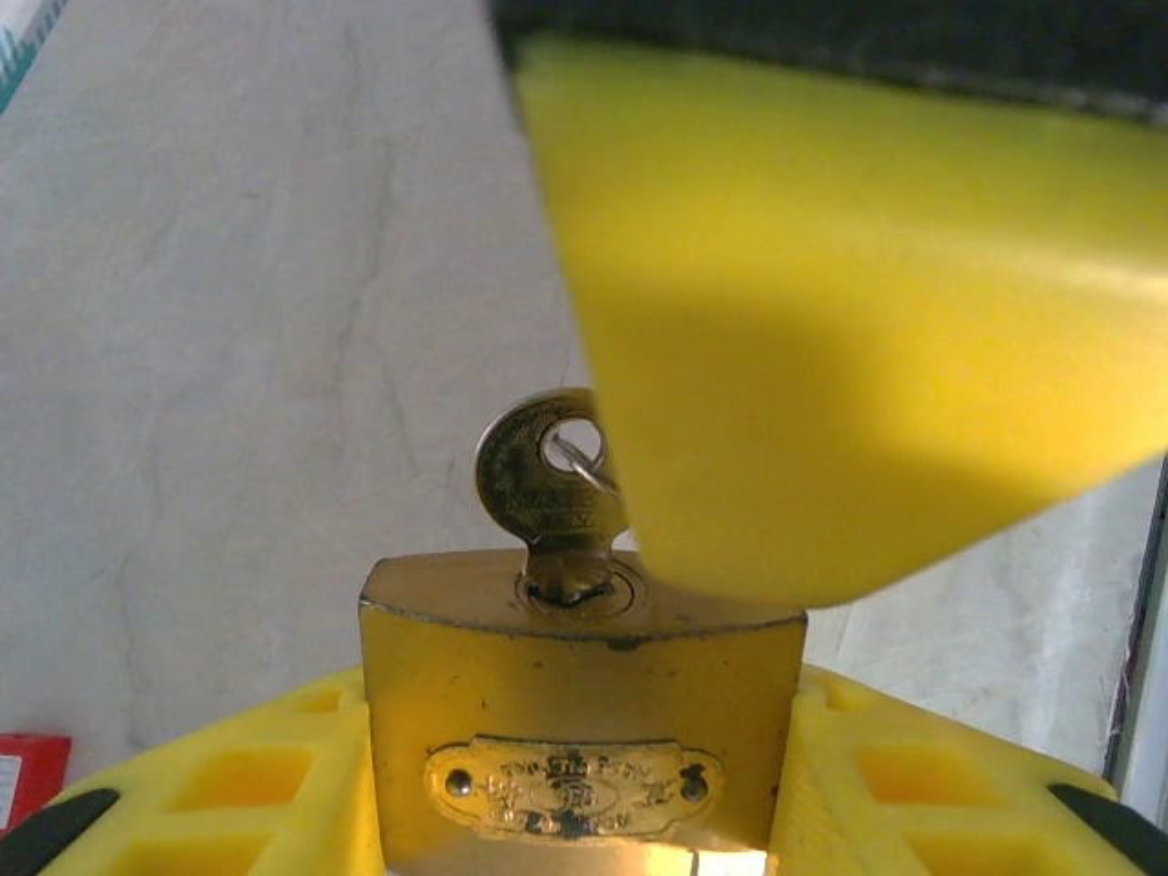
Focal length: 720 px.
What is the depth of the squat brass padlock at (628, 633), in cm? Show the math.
Real size ≈ 4.5 cm
Endpoints: (362, 633), (803, 633)
Size in pixels = 803 - 362 = 441 px
Distance = focal length × real size / size in pixels = 720 × 4.5 / 441 = 7.3 cm
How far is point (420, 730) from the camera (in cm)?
7.4
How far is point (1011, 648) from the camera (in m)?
0.27
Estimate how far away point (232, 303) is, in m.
0.40
